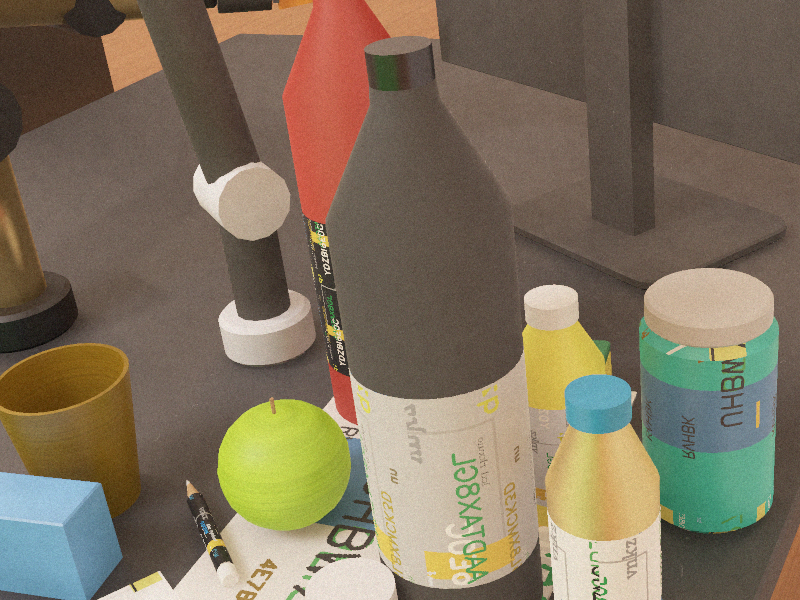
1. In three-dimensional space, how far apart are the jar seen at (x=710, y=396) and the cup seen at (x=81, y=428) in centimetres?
About 37.3cm
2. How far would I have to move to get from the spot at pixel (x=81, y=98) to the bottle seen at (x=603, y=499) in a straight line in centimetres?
About 146.0cm
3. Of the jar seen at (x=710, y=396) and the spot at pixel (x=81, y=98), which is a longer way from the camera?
The spot at pixel (x=81, y=98)
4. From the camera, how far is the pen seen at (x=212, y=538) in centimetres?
About 69.7cm
